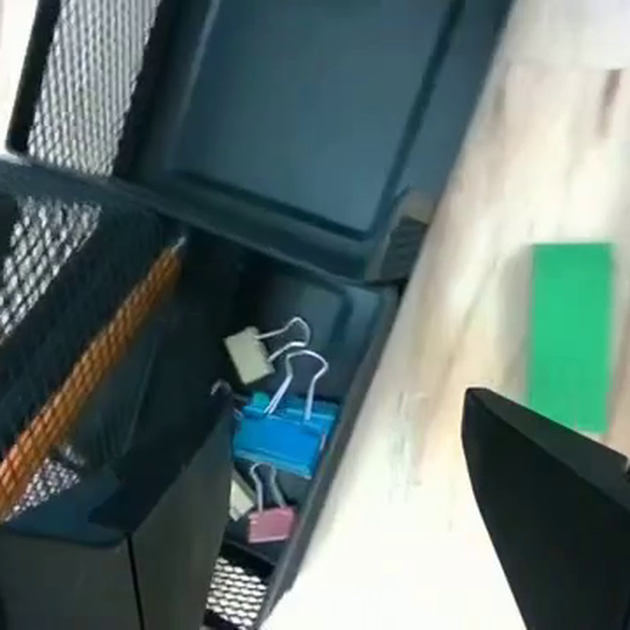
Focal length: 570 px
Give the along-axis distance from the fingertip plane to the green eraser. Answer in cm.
4.0 cm.

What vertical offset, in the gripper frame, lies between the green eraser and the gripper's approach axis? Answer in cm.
Up 0.2 cm.

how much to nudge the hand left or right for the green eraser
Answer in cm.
Right 5.9 cm.

